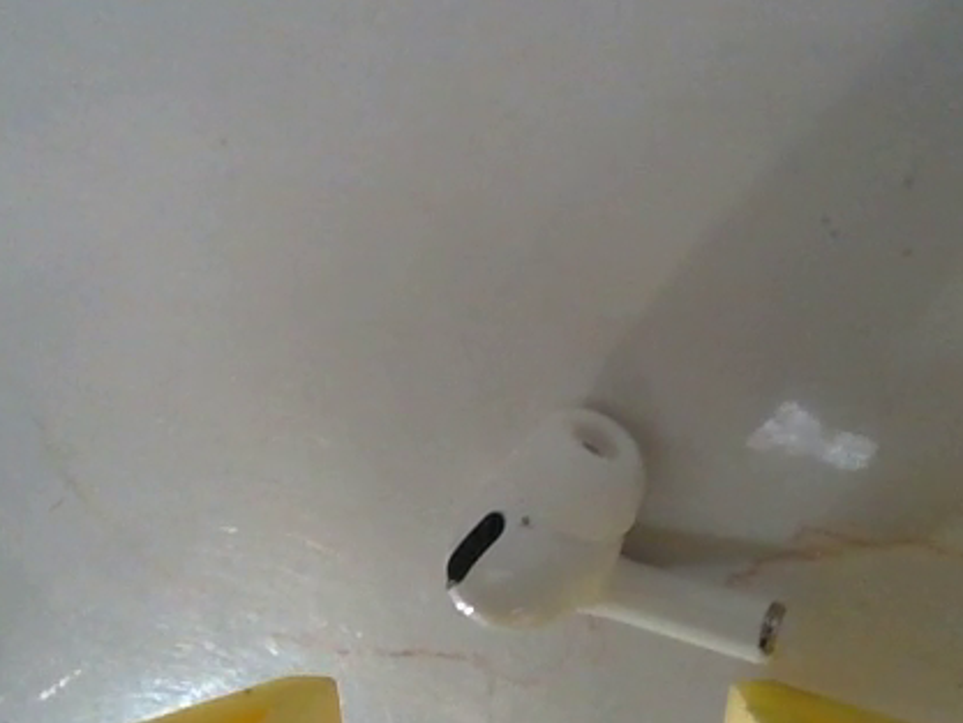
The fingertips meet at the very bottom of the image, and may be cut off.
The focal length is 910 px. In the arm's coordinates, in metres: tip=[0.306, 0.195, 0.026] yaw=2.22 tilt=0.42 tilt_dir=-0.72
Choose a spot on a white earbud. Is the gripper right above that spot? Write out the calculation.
White earbud: pixel (536, 557)
Spot straight below the gripper: (575, 638)
Gap right in the picture ≈ 0.000 m
Gap up in the picture ≈ 0.020 m
Picture right, in the arm's axes = (cos(yaw), sin(yaw)) = (cos(2.22), sin(2.22)) = (-0.605, 0.797)
Picture up, in the arm's axes = (-sin(yaw), cos(yaw)) = (-0.797, -0.605)
Move = gap right × picture right + gap up × picture up = 0.000 × (-0.605, 0.797) + 0.020 × (-0.797, -0.605) = (-0.016, -0.012) m
Goal = tip + move = (0.306, 0.195) + (-0.016, -0.012) = (0.290, 0.183) m
Distance to move = √((-0.016)² + (-0.012)²) = 0.02000 m
Lined up (within 0.02 m)? 0.02000 ≥ 0.02, so no
